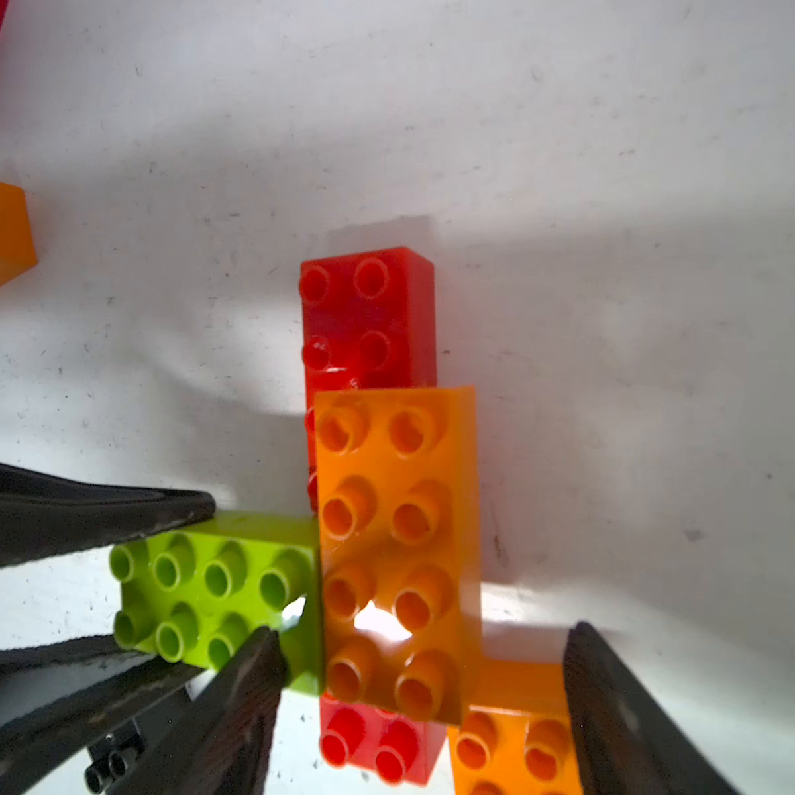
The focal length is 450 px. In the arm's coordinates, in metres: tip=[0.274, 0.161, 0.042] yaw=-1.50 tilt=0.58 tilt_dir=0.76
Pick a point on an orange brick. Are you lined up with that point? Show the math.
Orange brick: at (399, 516)
Going straight down, the gripper lands at: (427, 647)
Gap right in the image: about -0.003 m
Gap up in the image: about 0.028 m
Image right, in the arm's axes = (cos(yaw), sin(yaw)) = (cos(-1.50), sin(-1.50)) = (0.071, -0.997)
Image up, in the arm's axes = (-sin(yaw), cos(yaw)) = (0.997, 0.071)
Move = gap right * image right + gap up * image up = -0.003 * (0.071, -0.997) + 0.028 * (0.997, 0.071) = (0.028, 0.005) m
Goal = tip + move = (0.274, 0.161) + (0.028, 0.005) = (0.302, 0.166) m
Distance to move = sqrt(0.028^2 + 0.005^2) = 0.028 m
Lined up (within 0.02 m)? 0.028 >= 0.02, so no
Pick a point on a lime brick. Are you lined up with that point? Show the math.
Lime brick: at (213, 586)
Going straight down, the gripper lands at: (427, 647)
Gap right in the image: about -0.051 m
Gap up in the image: about 0.008 m
Image right, in the arm's axes = (cos(yaw), sin(yaw)) = (cos(-1.50), sin(-1.50)) = (0.071, -0.997)
Image up, in the arm's axes = (-sin(yaw), cos(yaw)) = (0.997, 0.071)
Move = gap right * image right + gap up * image up = -0.051 * (0.071, -0.997) + 0.008 * (0.997, 0.071) = (0.004, 0.051) m
Goal = tip + move = (0.274, 0.161) + (0.004, 0.051) = (0.278, 0.212) m
Distance to move = sqrt(0.004^2 + 0.051^2) = 0.051 m
Lined up (within 0.02 m)? 0.051 >= 0.02, so no
